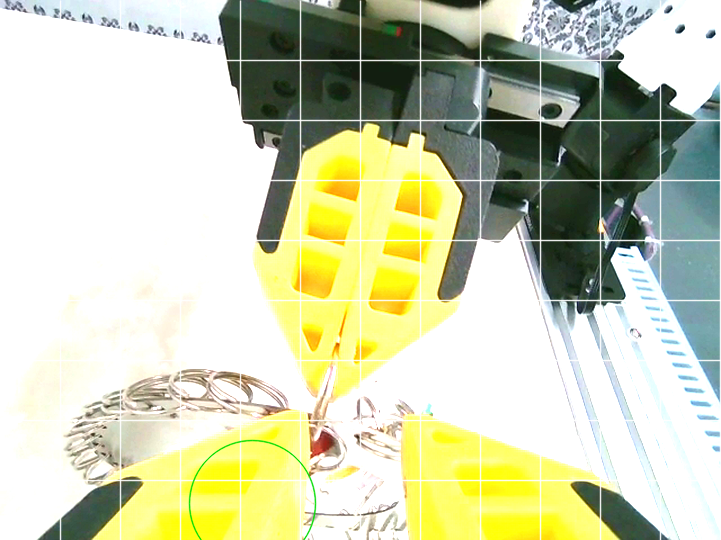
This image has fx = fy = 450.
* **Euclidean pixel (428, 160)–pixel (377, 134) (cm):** 1.4
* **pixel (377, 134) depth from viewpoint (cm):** 10.6
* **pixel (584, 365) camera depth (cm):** 34.4
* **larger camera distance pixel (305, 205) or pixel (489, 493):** pixel (305, 205)
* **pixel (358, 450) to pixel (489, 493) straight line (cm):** 5.6
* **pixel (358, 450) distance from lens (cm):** 12.3
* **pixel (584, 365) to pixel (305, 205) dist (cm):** 31.9
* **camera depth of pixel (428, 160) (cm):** 10.5
